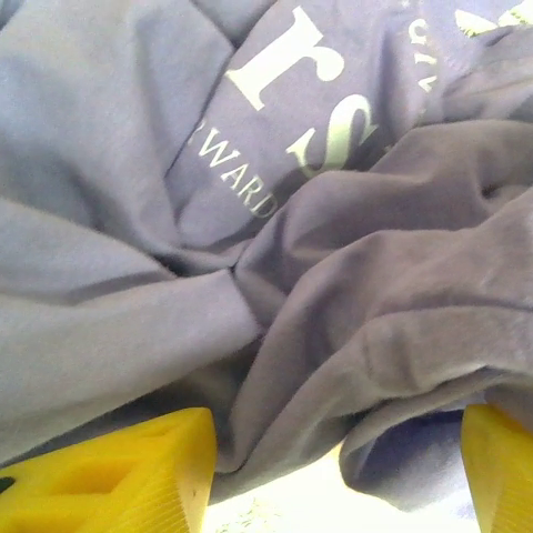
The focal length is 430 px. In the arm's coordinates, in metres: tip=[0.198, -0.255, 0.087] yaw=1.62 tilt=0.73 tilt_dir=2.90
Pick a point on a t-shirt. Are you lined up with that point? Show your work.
T-shirt: at (438, 333)
Where the gripper would land, going straight down: (338, 425)
Gap right in the picture ≈ 0.011 m
Gap up in the picture ≈ 0.017 m
Picture right, in the arm's axes = (cos(yaw), sin(yaw)) = (cos(1.62), sin(1.62)) = (-0.049, 0.999)
Picture up, in the arm's axes = (-sin(yaw), cos(yaw)) = (-0.999, -0.049)
Move = gap right · picture right + gap up · picture up = 0.011 · (-0.049, 0.999) + 0.017 · (-0.999, -0.049) = (-0.018, 0.010) m
Target = tip + move = (0.198, -0.255) + (-0.018, 0.010) = (0.180, -0.245) m
Distance to move = √((-0.018)² + 0.010²) = 0.021 m
Lined up (within 0.02 m)? 0.021 ≥ 0.02, so no
